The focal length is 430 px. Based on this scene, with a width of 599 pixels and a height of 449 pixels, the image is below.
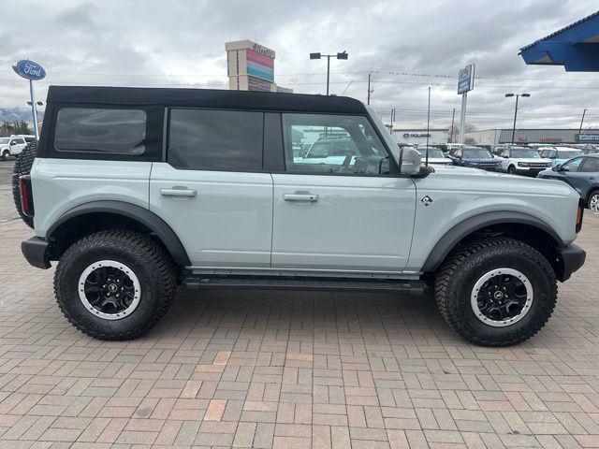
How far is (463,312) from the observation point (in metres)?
3.47

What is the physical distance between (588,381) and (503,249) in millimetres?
1079

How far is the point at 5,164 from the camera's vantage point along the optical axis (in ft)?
98.8

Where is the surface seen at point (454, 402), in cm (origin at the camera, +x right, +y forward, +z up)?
(101, 281, -116)

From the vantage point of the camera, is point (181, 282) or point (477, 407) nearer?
point (477, 407)

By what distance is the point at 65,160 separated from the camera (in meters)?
3.45

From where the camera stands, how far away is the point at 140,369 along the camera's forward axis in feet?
10.4

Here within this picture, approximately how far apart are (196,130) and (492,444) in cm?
297

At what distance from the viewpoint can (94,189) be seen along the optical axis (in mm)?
3389

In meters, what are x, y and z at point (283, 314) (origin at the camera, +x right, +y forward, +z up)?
(-0.16, 4.22, -0.88)

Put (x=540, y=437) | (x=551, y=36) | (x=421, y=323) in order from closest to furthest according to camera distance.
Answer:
(x=540, y=437), (x=421, y=323), (x=551, y=36)

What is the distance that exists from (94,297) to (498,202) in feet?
11.0

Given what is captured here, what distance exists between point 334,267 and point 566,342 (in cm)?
211

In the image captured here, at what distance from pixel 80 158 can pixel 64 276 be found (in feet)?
3.12

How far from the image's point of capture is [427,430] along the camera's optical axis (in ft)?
8.30

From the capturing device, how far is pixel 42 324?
3.95 meters

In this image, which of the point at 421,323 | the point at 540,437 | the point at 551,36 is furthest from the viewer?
the point at 551,36

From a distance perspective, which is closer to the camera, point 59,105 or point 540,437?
point 540,437

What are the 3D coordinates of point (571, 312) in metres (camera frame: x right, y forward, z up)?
(2.74, 4.35, -0.89)

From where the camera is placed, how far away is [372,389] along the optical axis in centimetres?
294

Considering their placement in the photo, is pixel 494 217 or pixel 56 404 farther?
pixel 494 217

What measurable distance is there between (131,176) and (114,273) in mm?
806

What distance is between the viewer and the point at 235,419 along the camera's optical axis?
2607mm
